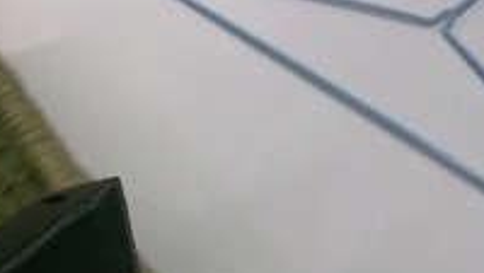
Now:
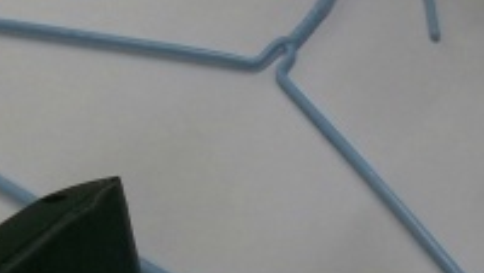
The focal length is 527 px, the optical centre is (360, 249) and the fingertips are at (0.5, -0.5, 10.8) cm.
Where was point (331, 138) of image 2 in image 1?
[473, 64]
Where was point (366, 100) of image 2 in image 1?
out of view
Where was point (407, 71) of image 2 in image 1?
out of view
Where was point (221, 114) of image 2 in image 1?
[408, 45]
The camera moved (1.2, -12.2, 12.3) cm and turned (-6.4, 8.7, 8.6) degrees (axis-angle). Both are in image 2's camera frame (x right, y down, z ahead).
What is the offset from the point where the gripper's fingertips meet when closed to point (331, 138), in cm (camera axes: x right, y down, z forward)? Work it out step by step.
Same point in image 1: (473, 64)
Lens distortion: small
With the camera's turn undone = (473, 64) rotated by (6.4, -8.7, -8.6) degrees = (361, -11)
Parallax in y = -11 - 138 = -149 px
Pixels from centre = -11 - 249 = -260 px
Depth = (focal length * move down - pixels from centre * move ahead) / parallax = (527 * (-12.2) - (-260) * 12.3) / (-149) = (-6429.4 - (-3198)) / (-149) = -3231.4 / (-149) = 21.7 cm
Right of the camera = (x - centre x) * depth / focal length = (331 - 360) * 21.7 / 527 = -1.2 cm
Down from the camera = (y - centre y) * depth / focal length = (138 - 249) * 21.7 / 527 = -4.6 cm
From the fingertips = (right, down, depth) - fingertips = (-1.2, -4.6, 21.7) - (0.5, -0.5, 10.8) = (-1.7, -4.1, 10.9) cm
Would the fingertips close on that exact spot? no
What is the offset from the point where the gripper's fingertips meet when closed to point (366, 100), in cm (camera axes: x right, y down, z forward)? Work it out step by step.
Same point in image 1: out of view, so can't triangulate
Estimated depth ~ 22.5 cm
Right of the camera = (x - centre x) * depth / focal length = (366 - 360) * 22.5 / 527 = 0.3 cm
Down from the camera = (y - centre y) * depth / focal length = (100 - 249) * 22.5 / 527 = -6.4 cm
From the fingertips = (right, down, depth) - fingertips = (0.3, -6.4, 22.5) - (0.5, -0.5, 10.8) = (-0.2, -5.9, 11.7) cm
Would the fingertips close on that exact spot? no
